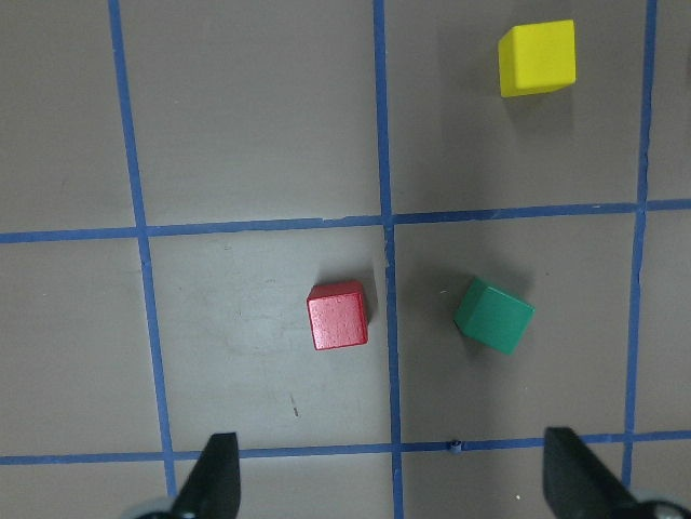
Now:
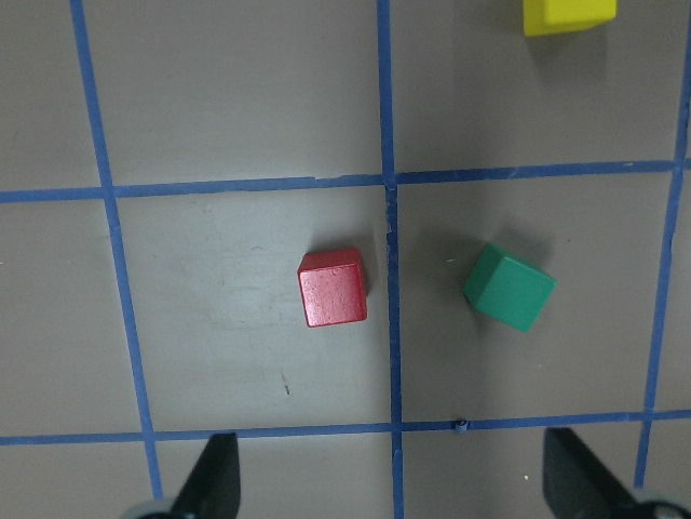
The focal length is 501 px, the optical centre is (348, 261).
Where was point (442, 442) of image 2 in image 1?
[438, 462]
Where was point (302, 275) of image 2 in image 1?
[311, 303]
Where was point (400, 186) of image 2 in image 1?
[396, 226]
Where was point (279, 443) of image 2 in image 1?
[287, 463]
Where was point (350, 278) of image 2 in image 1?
[353, 305]
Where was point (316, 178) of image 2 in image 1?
[323, 219]
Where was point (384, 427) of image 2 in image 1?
[385, 448]
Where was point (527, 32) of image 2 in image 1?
[503, 94]
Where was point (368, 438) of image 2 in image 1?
[370, 458]
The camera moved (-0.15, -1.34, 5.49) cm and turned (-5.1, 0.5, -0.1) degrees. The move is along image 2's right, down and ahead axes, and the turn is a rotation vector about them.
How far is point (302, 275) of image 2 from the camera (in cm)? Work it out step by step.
In image 1: (311, 303)
Lens distortion: small
With the camera's turn undone = (311, 303) rotated by (5.1, -0.5, 0.1) degrees = (307, 258)
Shift in y = 258 − 275 = -17 px
Pixels from centre = 258 − 261 = -3 px
Depth = (focal length × move down − pixels from centre × move ahead) ÷ shift = (501 × (-1.34) − (-3) × 5.49) ÷ (-17) = (-671.34 − (-16.47)) ÷ (-17) = -654.87 ÷ (-17) = 38.5 cm
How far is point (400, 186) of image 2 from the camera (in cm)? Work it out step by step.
In image 1: (396, 226)
Lens distortion: small
With the camera's turn undone = (396, 226) rotated by (5.1, -0.5, 0.1) degrees = (392, 181)
Shift in x = 392 − 400 = -8 px, too small to triangulate
Depth by eye ≈ 42.1 cm
